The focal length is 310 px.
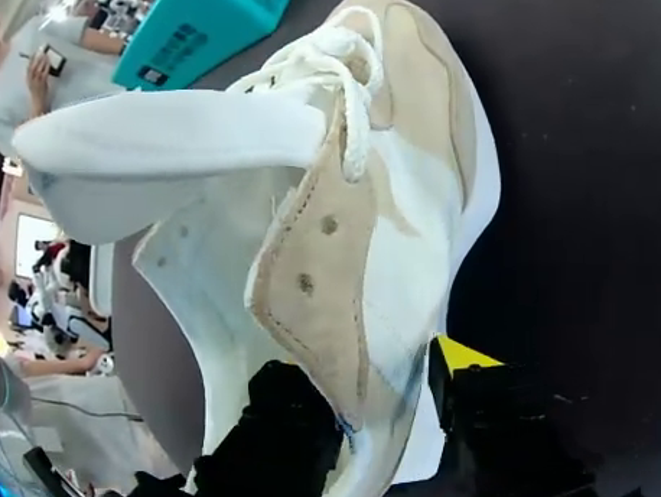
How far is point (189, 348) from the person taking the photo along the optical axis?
314 mm

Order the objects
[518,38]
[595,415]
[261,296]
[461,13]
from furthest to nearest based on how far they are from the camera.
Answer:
[461,13], [518,38], [595,415], [261,296]

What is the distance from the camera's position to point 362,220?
0.278 feet

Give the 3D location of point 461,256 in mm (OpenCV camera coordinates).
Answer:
(57, 4, 125)

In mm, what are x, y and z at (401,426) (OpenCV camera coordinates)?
(21, 62, 90)

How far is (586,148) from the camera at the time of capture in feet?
0.339

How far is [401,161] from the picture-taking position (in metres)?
0.098

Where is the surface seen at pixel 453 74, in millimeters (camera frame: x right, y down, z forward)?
(52, -78, 111)

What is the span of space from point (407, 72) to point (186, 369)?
368 millimetres

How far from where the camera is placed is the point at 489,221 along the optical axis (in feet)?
0.443

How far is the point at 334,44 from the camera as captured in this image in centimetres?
9.3

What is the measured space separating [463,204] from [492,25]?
0.447 ft

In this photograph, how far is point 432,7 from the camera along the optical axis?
0.164 metres

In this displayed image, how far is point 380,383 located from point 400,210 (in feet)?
0.178

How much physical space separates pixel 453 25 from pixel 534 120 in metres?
0.095

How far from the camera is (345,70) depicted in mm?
87

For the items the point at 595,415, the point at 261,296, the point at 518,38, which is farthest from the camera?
the point at 518,38

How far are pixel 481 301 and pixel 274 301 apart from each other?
0.110m

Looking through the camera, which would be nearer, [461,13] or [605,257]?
[605,257]

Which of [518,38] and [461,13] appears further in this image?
[461,13]

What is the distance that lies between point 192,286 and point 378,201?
81mm

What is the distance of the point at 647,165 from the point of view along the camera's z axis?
0.081m
